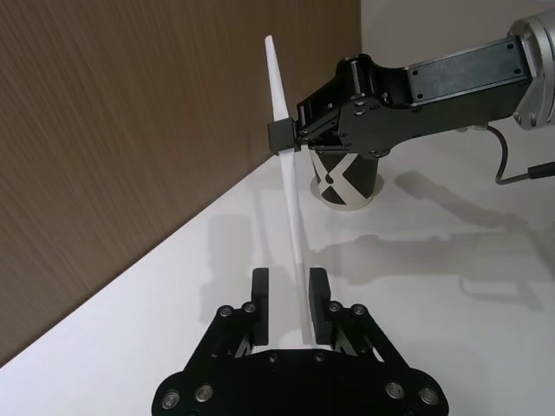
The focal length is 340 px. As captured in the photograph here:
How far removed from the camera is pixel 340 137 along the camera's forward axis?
0.212 meters

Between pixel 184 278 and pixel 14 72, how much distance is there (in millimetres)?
234

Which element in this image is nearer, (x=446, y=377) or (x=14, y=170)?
(x=446, y=377)

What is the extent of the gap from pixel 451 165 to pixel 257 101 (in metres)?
0.286

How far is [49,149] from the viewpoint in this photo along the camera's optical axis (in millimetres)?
300

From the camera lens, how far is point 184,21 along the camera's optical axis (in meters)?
0.374

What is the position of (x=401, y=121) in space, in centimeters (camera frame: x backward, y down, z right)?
(-19.3, -5.0, 7.1)

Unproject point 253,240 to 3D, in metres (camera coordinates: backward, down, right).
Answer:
(-0.397, 0.036, -0.027)

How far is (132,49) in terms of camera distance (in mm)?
336

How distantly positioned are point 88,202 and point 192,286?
0.133 m

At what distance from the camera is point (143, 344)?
306 millimetres

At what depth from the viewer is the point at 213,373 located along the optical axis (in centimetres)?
11.0

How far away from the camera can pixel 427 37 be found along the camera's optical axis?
2.131ft

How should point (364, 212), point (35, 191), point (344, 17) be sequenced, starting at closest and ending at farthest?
point (35, 191) < point (364, 212) < point (344, 17)

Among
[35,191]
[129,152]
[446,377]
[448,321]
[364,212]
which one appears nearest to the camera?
[446,377]

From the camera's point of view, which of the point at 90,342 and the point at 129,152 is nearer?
the point at 90,342

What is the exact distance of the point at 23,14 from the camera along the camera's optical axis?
0.864ft

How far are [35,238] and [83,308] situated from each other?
89 millimetres

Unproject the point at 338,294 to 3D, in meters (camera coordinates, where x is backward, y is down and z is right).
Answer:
(-0.316, 0.078, 0.057)

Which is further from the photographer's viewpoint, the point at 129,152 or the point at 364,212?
the point at 364,212

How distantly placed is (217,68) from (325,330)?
0.372m

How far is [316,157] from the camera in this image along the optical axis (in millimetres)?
378

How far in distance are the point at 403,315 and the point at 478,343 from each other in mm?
57
